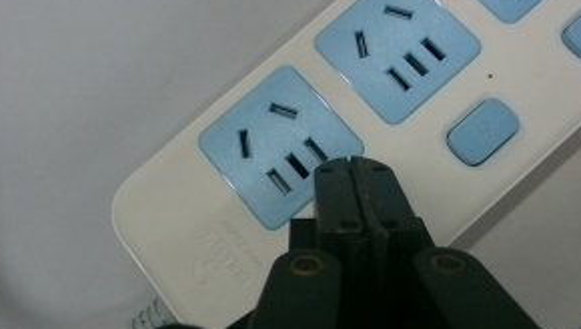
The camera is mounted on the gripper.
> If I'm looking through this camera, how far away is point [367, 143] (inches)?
4.5
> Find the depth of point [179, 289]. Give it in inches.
4.5
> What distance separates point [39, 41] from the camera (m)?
0.171
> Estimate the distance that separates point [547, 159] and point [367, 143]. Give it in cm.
6.5
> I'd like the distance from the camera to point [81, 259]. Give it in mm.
151
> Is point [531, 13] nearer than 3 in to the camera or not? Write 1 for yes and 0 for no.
0
